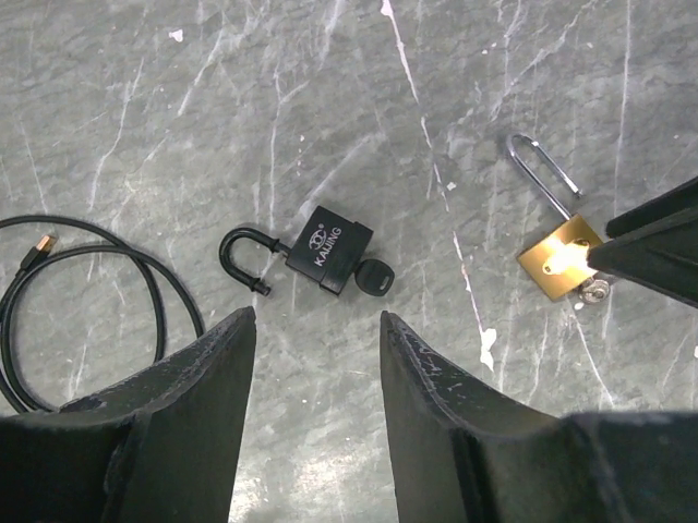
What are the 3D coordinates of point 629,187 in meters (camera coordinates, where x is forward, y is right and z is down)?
(0.400, 0.236, -0.062)

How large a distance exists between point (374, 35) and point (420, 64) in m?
0.046

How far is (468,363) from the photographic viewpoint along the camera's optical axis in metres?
0.375

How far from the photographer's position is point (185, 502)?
0.265 ft

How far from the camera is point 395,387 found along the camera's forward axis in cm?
11.0

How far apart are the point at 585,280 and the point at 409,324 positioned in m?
0.142

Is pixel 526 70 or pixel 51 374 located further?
pixel 526 70

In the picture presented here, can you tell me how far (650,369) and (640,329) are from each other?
0.033 meters

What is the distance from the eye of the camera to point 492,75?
0.402 m

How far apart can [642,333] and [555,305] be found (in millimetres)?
76

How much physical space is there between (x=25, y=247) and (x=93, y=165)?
0.083 metres

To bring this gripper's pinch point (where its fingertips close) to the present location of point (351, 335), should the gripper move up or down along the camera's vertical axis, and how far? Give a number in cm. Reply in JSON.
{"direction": "down", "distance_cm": 4.0}

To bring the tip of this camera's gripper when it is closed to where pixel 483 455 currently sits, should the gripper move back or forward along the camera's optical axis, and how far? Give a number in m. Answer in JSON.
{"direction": "back", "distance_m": 0.100}

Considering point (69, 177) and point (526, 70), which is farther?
point (526, 70)

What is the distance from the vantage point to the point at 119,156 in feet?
1.223

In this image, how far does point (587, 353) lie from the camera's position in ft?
1.256

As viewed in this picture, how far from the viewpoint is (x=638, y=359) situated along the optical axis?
1.263 feet

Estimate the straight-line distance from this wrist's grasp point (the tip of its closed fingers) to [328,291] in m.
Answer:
0.203

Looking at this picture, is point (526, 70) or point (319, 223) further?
point (526, 70)

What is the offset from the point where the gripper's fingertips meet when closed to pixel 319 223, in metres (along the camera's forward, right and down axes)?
(0.205, -0.013, -0.047)

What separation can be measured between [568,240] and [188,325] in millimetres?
305

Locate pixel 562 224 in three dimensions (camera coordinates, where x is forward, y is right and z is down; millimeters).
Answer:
(376, 169, -29)

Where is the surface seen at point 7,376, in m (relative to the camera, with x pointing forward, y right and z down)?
(0.344, -0.258, 0.087)

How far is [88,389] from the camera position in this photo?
35.3 centimetres

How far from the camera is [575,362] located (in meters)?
0.381
